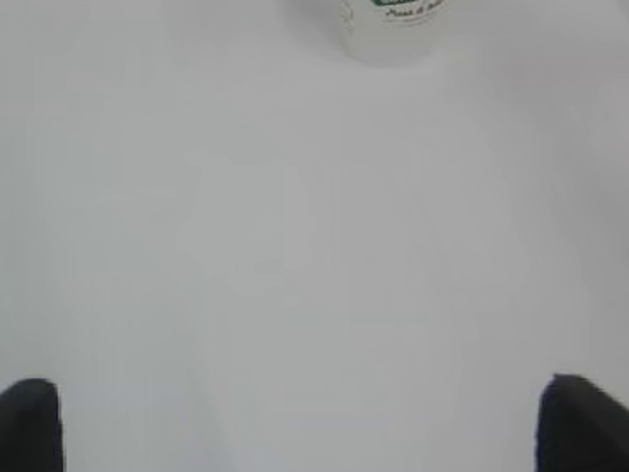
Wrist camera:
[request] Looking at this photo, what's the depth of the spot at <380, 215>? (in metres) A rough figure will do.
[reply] Somewhere near 0.45m.
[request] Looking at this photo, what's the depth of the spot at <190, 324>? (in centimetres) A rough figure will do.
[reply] I'd estimate 41cm.
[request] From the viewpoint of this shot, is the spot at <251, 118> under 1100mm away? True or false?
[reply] True
